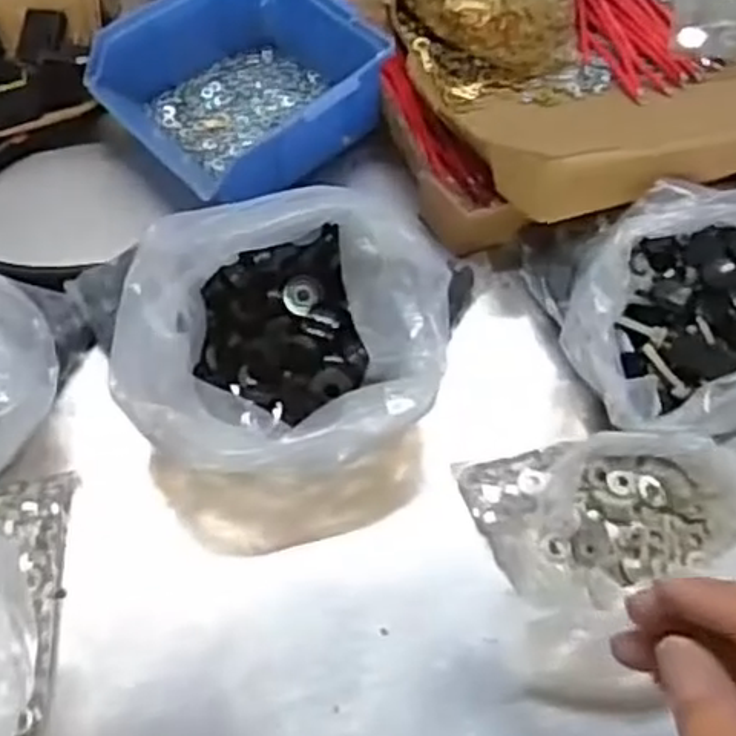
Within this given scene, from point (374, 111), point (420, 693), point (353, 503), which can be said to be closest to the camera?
point (420, 693)

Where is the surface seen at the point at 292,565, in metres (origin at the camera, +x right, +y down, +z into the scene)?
(-0.034, 0.082, 0.421)

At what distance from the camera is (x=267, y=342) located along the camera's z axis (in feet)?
1.474

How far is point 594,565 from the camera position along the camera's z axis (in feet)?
1.361

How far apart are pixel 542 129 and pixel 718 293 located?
0.136m

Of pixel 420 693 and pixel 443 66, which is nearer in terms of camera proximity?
pixel 420 693

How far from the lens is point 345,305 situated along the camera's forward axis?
1.452 ft

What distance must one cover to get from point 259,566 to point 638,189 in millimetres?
244

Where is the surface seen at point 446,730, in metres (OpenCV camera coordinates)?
(0.028, 0.133, 0.389)

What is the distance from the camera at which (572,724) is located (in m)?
0.384

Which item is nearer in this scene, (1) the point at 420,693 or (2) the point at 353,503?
(1) the point at 420,693

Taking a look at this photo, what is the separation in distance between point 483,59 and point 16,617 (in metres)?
0.382

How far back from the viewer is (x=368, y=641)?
1.324ft

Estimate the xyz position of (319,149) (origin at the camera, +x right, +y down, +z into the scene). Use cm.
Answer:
(-2.7, -12.2, 50.3)

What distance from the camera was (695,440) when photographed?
15.19 inches

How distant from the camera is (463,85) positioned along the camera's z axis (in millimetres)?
538

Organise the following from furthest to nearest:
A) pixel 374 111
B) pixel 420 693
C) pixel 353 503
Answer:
pixel 374 111
pixel 353 503
pixel 420 693

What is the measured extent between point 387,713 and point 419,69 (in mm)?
330

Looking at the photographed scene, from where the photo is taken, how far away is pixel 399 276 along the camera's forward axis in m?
0.428

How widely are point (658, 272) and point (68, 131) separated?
1.093 feet

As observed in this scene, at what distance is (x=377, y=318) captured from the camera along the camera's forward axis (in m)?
0.434

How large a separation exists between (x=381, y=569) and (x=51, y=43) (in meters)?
0.342

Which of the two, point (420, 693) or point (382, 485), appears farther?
point (382, 485)
